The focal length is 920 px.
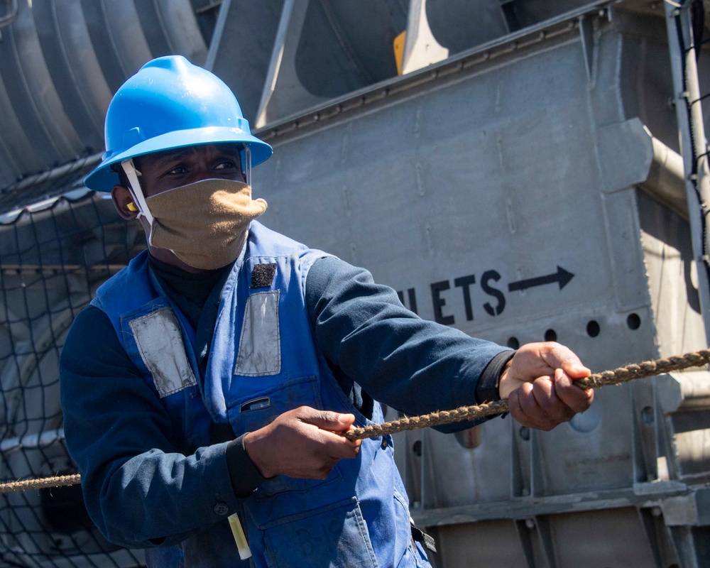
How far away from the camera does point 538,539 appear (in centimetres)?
394

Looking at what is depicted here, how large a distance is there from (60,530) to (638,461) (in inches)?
186

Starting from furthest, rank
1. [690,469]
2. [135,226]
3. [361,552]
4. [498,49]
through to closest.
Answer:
[135,226], [498,49], [690,469], [361,552]

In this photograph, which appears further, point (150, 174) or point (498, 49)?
point (498, 49)

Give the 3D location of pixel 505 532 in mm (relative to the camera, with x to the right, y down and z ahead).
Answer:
(669, 1103, 4090)

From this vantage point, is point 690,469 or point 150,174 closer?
point 150,174

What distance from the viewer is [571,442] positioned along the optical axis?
12.9ft

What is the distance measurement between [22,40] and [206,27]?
178 centimetres

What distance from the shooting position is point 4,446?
665 cm

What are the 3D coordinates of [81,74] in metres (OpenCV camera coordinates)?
(-2.34, -1.79, 7.88)

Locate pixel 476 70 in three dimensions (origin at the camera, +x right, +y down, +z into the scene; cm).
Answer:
(59, -103, 447)

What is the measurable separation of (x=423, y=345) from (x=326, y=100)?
169 inches

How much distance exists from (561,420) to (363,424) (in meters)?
0.69

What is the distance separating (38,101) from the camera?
26.7 ft

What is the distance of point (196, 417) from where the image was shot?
221 cm

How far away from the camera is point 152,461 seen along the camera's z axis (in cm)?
203

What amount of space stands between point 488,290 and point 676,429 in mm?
1055

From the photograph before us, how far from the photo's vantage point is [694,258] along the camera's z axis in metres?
3.97

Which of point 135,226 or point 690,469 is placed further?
point 135,226

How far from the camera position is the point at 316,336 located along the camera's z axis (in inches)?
85.4

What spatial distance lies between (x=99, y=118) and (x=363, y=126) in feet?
12.9

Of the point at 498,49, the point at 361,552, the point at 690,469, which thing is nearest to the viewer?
the point at 361,552

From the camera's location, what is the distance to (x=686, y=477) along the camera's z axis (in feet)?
11.8
